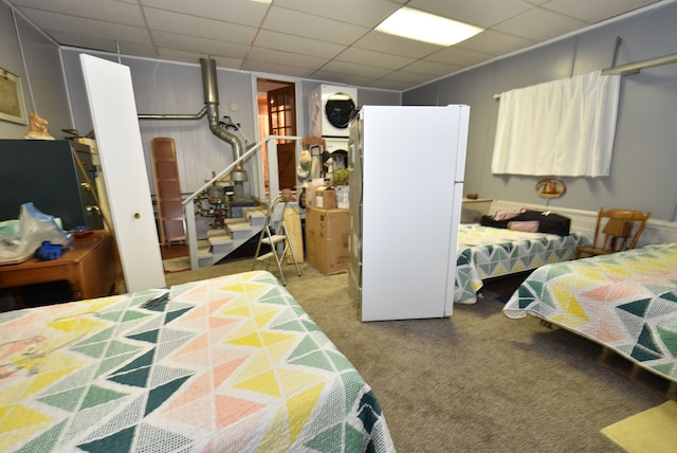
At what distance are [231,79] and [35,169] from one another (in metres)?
3.32

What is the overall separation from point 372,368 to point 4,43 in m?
4.23

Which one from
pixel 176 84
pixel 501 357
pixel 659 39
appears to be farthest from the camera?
pixel 176 84

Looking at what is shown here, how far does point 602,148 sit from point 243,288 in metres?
3.82

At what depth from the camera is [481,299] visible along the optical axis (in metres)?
2.82

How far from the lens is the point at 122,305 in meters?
1.20

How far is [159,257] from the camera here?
230cm

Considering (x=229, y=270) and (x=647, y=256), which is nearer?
(x=647, y=256)

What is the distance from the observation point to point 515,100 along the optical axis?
3703mm

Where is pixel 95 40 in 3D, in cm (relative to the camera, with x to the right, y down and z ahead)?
(-305, -233, 357)

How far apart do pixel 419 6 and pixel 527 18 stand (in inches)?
45.5

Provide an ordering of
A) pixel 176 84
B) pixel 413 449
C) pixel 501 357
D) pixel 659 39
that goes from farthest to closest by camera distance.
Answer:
pixel 176 84
pixel 659 39
pixel 501 357
pixel 413 449

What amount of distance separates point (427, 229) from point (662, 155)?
247cm

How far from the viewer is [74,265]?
167 centimetres

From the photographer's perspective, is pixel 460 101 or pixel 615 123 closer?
pixel 615 123

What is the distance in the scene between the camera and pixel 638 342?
158cm

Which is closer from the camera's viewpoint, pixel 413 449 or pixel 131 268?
pixel 413 449

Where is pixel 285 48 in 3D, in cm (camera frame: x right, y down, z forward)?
(-70, -234, 374)

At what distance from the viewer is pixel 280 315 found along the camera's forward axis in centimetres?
110

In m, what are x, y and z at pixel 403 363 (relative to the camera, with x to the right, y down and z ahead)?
(0.43, 0.91, 1.90)

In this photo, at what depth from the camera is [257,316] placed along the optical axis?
109 cm

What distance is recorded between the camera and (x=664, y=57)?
2.58 metres

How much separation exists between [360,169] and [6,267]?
2.23 m
